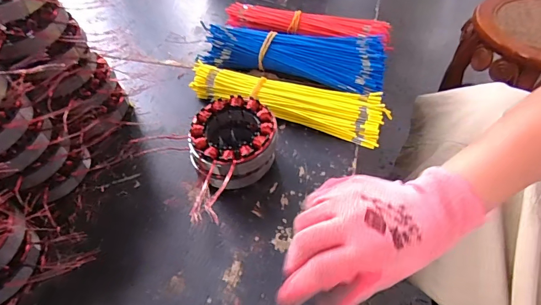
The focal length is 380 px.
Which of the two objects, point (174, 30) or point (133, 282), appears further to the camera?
point (174, 30)

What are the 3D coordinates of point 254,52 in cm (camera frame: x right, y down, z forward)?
(-2.1, -13.2, 50.5)

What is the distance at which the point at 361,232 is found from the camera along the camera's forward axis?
9.73 inches

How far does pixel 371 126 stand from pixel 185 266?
9.75 inches

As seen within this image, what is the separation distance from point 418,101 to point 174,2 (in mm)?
440

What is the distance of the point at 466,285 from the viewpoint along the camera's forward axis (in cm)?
41.2

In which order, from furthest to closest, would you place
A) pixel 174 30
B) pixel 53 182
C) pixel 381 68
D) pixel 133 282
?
pixel 174 30 → pixel 381 68 → pixel 53 182 → pixel 133 282

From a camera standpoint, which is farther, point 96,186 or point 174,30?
point 174,30

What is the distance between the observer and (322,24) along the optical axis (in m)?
0.556

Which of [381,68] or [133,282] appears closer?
[133,282]

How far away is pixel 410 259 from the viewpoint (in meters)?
0.260

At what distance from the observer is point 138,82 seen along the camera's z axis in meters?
0.524

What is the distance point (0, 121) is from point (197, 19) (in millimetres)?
373

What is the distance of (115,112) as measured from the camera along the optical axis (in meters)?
0.462

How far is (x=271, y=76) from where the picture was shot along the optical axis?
1.700ft

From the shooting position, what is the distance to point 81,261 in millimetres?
352

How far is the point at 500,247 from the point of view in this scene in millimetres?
409

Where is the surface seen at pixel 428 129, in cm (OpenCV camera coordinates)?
(23.4, -3.4, 56.6)

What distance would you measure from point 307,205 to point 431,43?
4.614ft

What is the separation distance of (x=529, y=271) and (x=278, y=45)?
385mm

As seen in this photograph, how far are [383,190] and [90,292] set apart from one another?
0.904 ft

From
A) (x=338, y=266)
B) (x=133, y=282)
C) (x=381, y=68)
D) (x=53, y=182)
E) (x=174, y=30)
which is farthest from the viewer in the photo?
(x=174, y=30)

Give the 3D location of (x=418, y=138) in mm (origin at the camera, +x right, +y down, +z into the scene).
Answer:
(226, -21, 586)
